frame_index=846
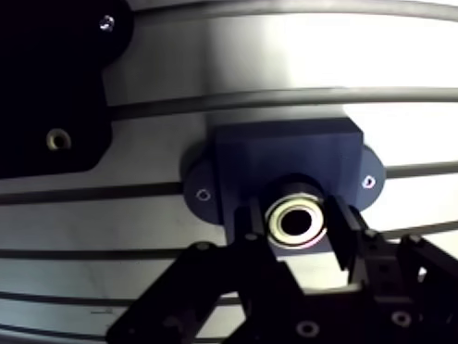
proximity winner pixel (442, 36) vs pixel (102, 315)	pixel (442, 36)
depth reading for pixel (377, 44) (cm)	17.1
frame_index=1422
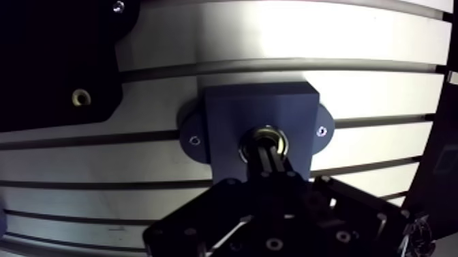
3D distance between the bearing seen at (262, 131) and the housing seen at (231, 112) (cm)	2.4
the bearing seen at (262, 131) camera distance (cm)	16.9
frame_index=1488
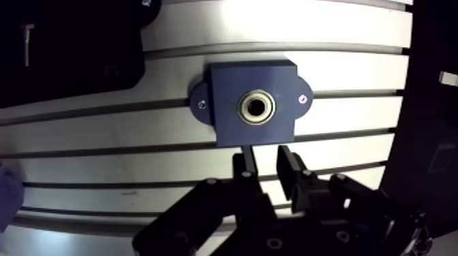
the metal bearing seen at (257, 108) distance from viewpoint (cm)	23.2
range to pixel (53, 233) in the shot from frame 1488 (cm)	32.3
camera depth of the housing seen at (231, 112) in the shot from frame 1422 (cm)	16.5
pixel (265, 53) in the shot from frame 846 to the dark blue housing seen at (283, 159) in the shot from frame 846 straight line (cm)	5.5
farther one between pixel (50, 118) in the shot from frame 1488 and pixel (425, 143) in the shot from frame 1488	pixel (425, 143) in the shot from frame 1488
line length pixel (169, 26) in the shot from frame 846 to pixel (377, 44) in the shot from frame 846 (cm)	11.1
